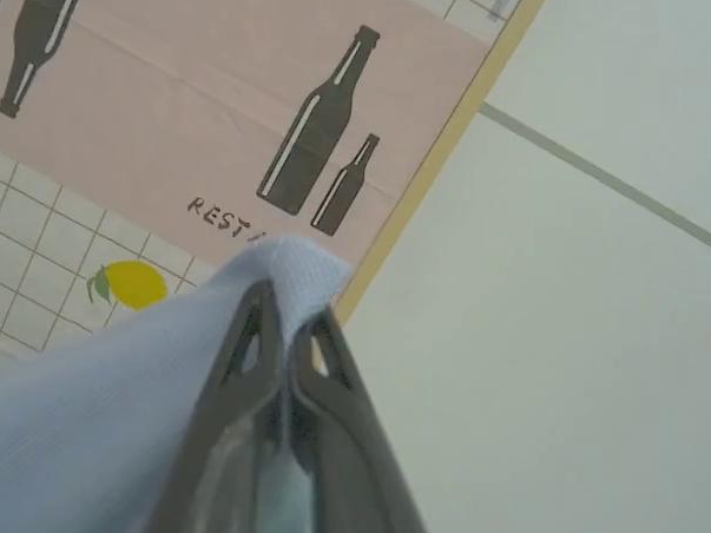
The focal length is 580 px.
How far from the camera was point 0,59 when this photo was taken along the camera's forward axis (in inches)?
18.94

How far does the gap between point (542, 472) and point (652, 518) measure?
17.4 cm

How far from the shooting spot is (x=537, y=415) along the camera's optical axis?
2.690 ft

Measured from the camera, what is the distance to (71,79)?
492 mm

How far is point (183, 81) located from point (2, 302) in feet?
0.964

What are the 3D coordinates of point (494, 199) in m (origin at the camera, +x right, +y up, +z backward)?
(0.165, 0.081, -0.733)

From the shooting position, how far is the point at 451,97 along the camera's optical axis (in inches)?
20.59

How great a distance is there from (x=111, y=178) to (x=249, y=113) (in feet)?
0.479

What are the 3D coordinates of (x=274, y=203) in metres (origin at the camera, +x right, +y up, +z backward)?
(-0.077, 0.059, -0.537)

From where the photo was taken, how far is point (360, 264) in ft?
1.840

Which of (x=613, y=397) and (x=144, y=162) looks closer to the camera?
(x=144, y=162)

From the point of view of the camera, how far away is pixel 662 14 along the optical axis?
2.255 feet

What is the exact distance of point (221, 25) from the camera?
49.0 cm

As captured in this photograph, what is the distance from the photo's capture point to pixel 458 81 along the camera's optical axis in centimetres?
52.0

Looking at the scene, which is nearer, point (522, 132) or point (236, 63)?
point (236, 63)

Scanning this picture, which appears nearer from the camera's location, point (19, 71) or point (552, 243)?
point (19, 71)

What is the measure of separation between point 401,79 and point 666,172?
0.397 m

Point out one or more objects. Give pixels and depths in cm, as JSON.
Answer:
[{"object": "pale floor", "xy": [688, 293], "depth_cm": 78.5}]
